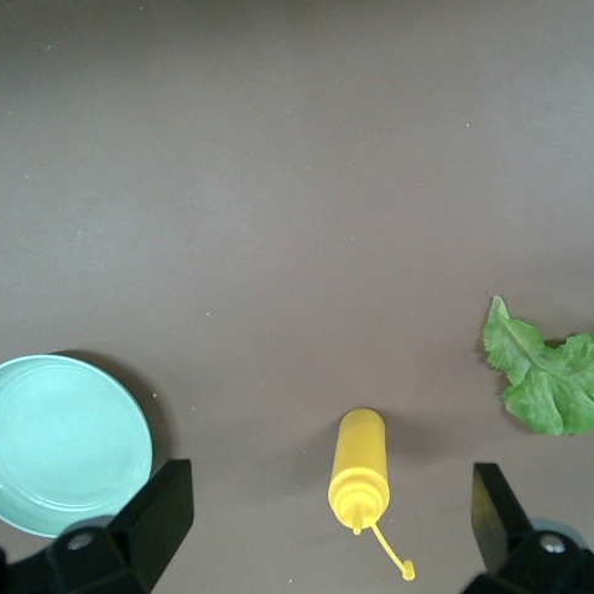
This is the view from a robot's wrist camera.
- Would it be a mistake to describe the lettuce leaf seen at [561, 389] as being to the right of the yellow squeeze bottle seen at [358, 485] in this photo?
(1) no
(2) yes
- (1) no
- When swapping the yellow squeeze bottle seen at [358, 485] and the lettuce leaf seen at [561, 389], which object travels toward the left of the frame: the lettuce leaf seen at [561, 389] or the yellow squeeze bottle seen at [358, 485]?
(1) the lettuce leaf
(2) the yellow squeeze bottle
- (1) the lettuce leaf
